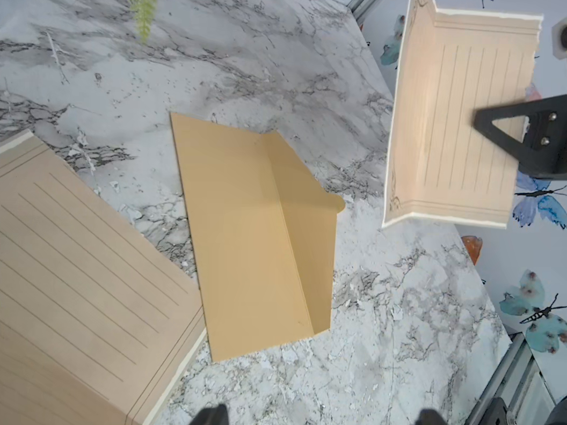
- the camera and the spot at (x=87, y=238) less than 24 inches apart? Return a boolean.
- True
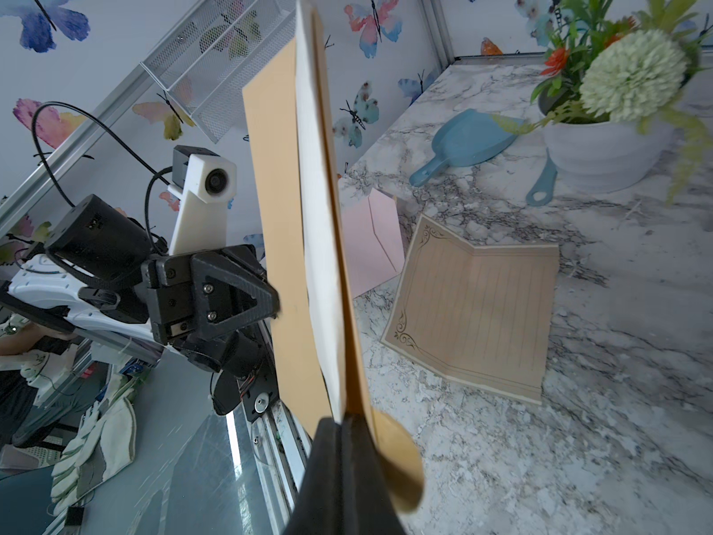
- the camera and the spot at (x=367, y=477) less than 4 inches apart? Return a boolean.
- True
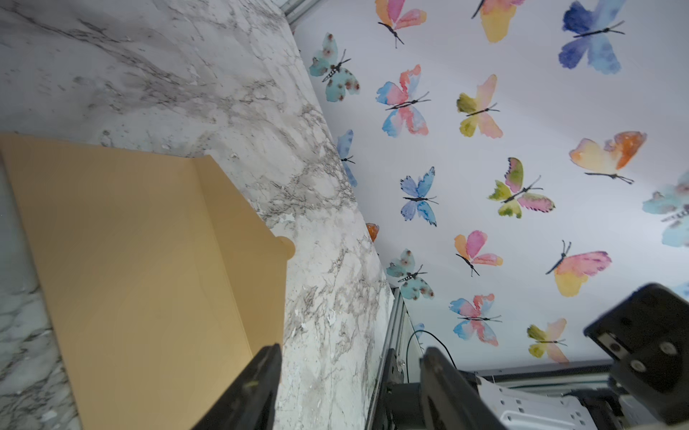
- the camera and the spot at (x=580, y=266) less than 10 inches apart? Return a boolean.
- False
